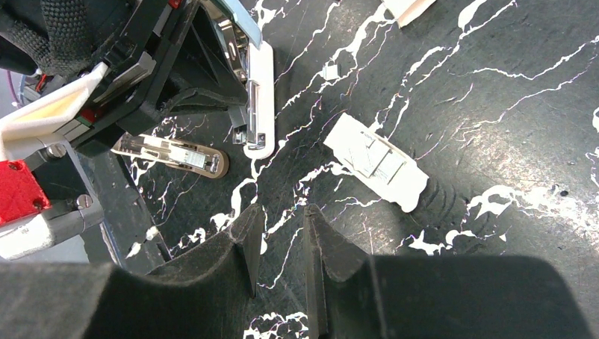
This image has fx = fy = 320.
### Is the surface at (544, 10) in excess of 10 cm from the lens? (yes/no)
yes

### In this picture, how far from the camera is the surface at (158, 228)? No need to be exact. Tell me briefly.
35 cm or so.

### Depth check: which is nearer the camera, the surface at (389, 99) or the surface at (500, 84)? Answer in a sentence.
The closer one is the surface at (500, 84).

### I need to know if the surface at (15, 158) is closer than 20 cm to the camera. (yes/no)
yes

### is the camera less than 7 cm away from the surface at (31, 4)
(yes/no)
no

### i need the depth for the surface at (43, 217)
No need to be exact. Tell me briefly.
Somewhere near 11 cm.

